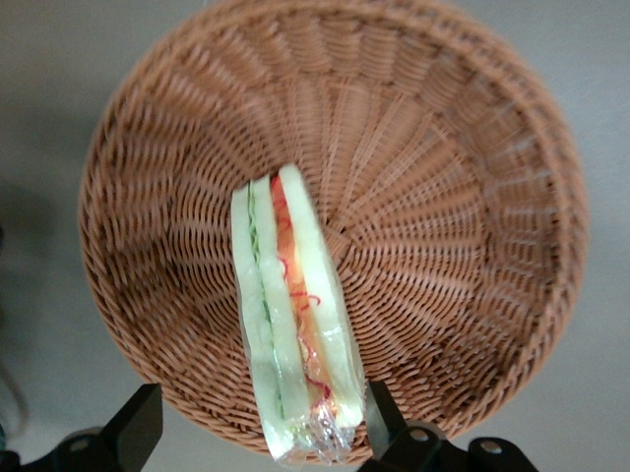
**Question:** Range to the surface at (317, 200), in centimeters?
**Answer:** It's roughly 25.8 centimeters from the lens.

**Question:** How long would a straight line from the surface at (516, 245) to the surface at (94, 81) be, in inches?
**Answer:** ~11.7 inches

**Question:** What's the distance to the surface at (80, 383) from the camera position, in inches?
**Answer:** Maybe 12.9 inches.

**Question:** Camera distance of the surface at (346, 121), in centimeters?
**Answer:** Close to 24.3 centimeters.

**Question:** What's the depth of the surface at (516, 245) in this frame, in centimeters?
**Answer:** That's 23.7 centimeters.

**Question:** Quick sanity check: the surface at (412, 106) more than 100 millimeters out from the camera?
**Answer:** Yes

